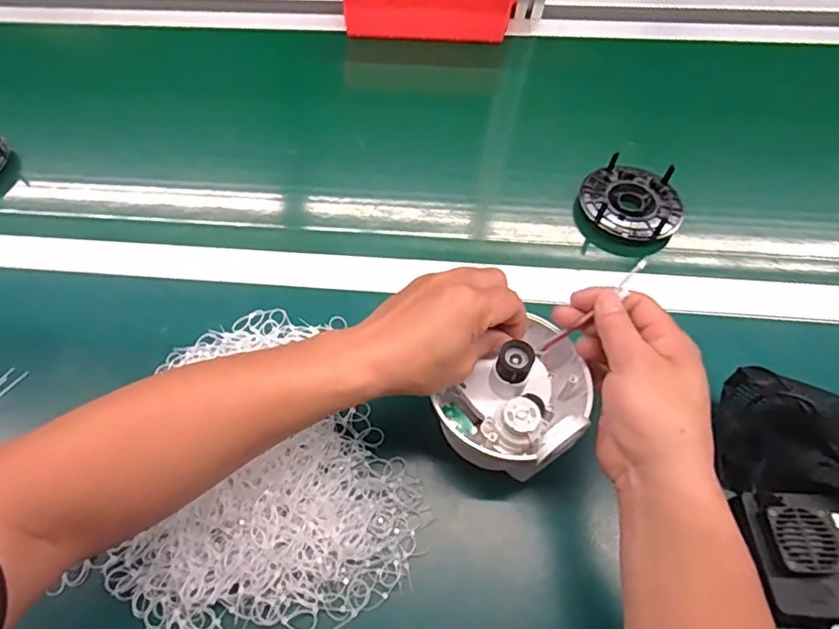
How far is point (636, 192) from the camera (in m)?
0.561
